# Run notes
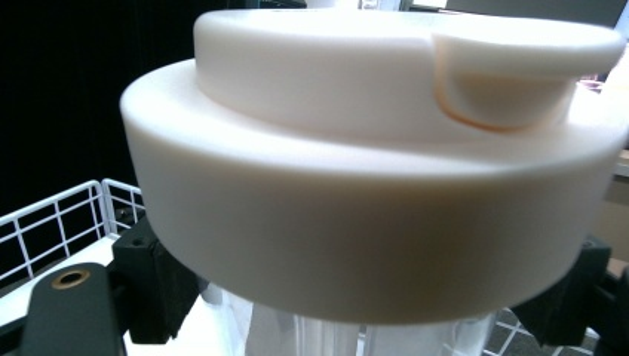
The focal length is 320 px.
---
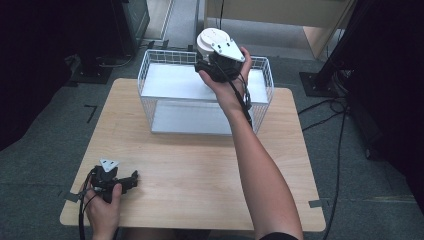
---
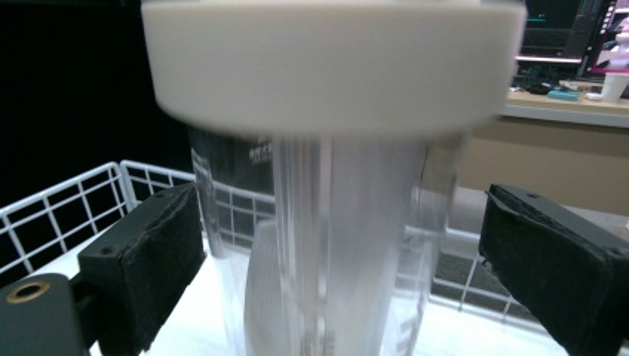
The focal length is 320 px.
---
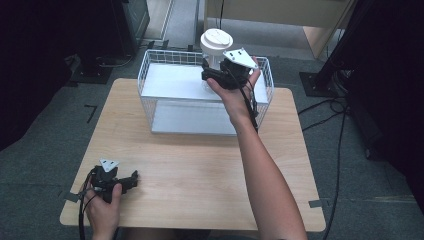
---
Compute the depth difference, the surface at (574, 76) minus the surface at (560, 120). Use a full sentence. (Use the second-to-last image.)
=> The range offset of the surface at (574, 76) beyond the surface at (560, 120) is 24.0 cm.
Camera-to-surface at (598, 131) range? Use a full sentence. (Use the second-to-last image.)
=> The camera sees the surface at (598, 131) at a depth of 108.8 cm.
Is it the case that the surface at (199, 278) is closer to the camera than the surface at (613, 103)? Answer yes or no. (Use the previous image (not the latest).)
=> yes
